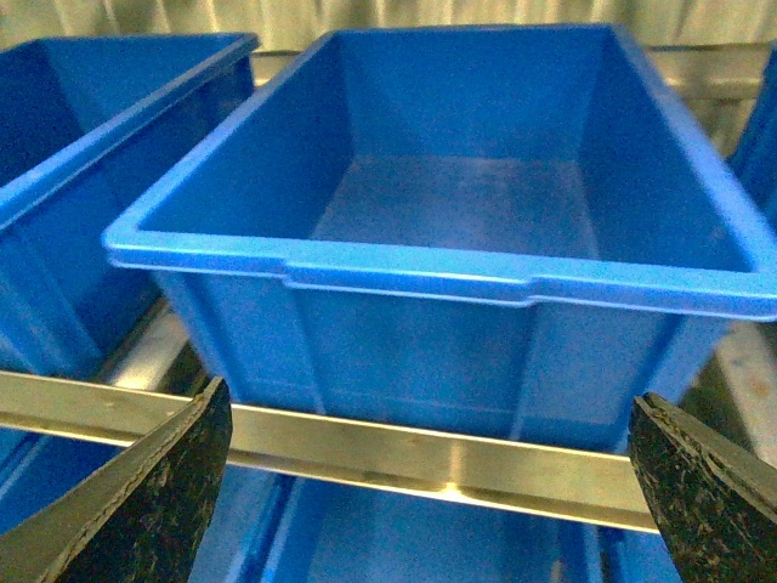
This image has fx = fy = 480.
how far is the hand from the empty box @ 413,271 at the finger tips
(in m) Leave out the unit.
0.129
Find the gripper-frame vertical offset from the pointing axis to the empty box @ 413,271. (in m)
down: 0.034
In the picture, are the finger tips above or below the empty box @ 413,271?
below
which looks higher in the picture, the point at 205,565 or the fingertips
the fingertips
